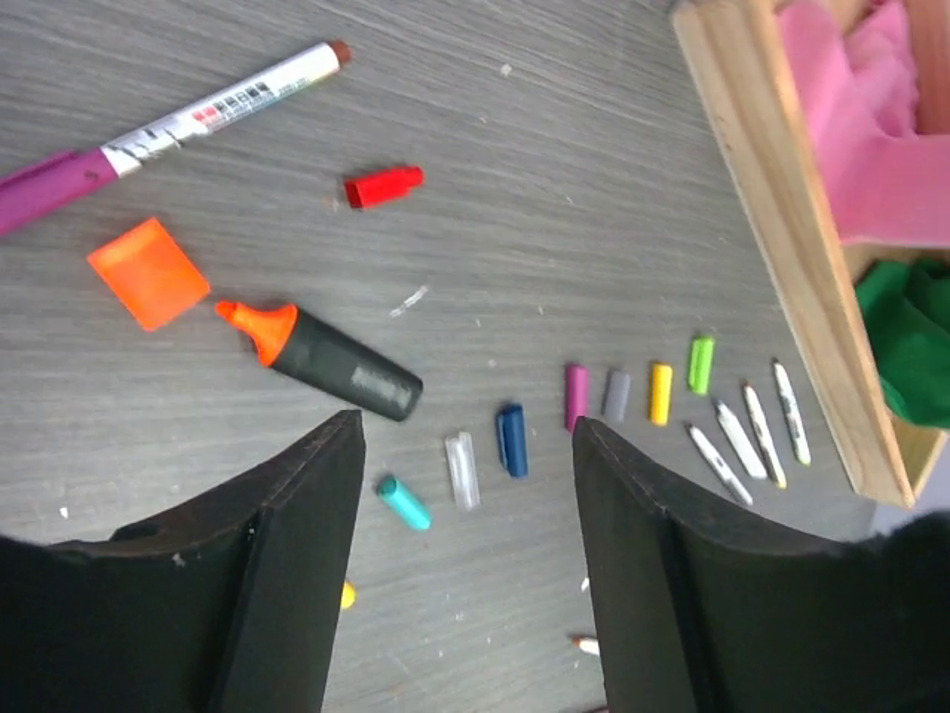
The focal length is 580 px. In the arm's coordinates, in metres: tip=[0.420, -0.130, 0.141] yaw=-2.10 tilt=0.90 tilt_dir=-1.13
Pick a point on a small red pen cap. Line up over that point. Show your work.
Small red pen cap: pixel (374, 189)
Where the gripper would land: (313, 359)
Error right in the image ≈ 0.029 m
Error up in the image ≈ 0.069 m
Image right, in the arm's axes = (cos(yaw), sin(yaw)) = (cos(-2.10), sin(-2.10)) = (-0.505, -0.863)
Image up, in the arm's axes = (-sin(yaw), cos(yaw)) = (0.863, -0.505)
Move = error right × image right + error up × image up = 0.029 × (-0.505, -0.863) + 0.069 × (0.863, -0.505) = (0.045, -0.060) m
Target = tip + move = (0.420, -0.130) + (0.045, -0.060) = (0.465, -0.190) m
Distance to move = √(0.045² + (-0.060)²) = 0.075 m
Lined up before the move (within 0.02 m)? 0.075 ≥ 0.02, so no
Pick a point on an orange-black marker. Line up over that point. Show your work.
Orange-black marker: pixel (299, 345)
Where the gripper would land: (313, 359)
Error right in the image ≈ -0.006 m
Error up in the image ≈ 0.007 m
Image right, in the arm's axes = (cos(yaw), sin(yaw)) = (cos(-2.10), sin(-2.10)) = (-0.505, -0.863)
Image up, in the arm's axes = (-sin(yaw), cos(yaw)) = (0.863, -0.505)
Move = error right × image right + error up × image up = -0.006 × (-0.505, -0.863) + 0.007 × (0.863, -0.505) = (0.009, 0.002) m
Target = tip + move = (0.420, -0.130) + (0.009, 0.002) = (0.429, -0.128) m
Distance to move = √(0.009² + 0.002²) = 0.009 m
Lined up before the move (within 0.02 m)? 0.009 < 0.02, so yes
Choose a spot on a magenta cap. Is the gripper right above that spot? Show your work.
Magenta cap: pixel (579, 378)
Where the gripper would land: (313, 359)
Error right in the image ≈ 0.161 m
Error up in the image ≈ -0.028 m
Image right, in the arm's axes = (cos(yaw), sin(yaw)) = (cos(-2.10), sin(-2.10)) = (-0.505, -0.863)
Image up, in the arm's axes = (-sin(yaw), cos(yaw)) = (0.863, -0.505)
Move = error right × image right + error up × image up = 0.161 × (-0.505, -0.863) + (-0.028) × (0.863, -0.505) = (-0.105, -0.125) m
Target = tip + move = (0.420, -0.130) + (-0.105, -0.125) = (0.315, -0.255) m
Distance to move = √((-0.105)² + (-0.125)²) = 0.163 m
Lined up (within 0.02 m)? 0.163 ≥ 0.02, so no
